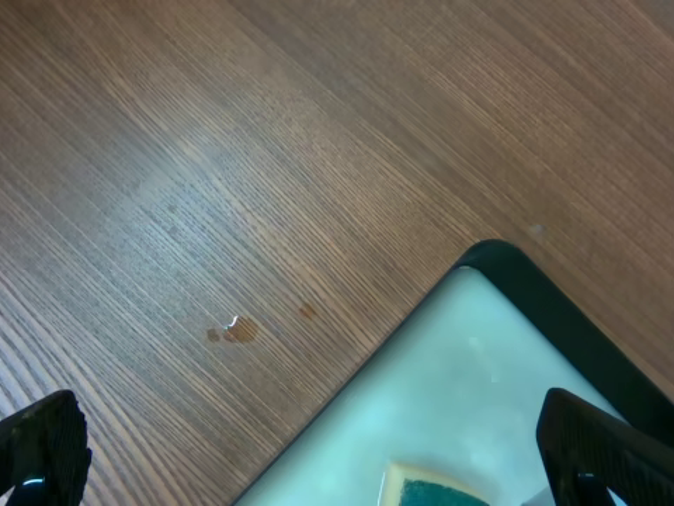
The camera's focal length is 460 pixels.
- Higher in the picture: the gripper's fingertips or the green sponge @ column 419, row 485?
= the gripper's fingertips
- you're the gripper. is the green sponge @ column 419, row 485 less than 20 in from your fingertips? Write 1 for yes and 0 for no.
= 1
